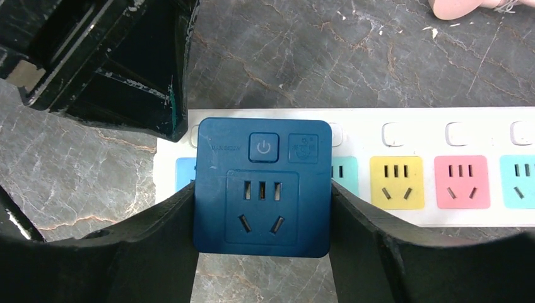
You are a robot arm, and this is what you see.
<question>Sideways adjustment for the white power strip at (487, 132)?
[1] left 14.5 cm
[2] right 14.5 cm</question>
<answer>[2] right 14.5 cm</answer>
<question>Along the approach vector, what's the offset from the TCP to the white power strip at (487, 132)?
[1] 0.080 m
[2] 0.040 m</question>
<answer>[2] 0.040 m</answer>
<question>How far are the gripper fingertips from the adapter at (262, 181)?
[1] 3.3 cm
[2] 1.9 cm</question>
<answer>[1] 3.3 cm</answer>
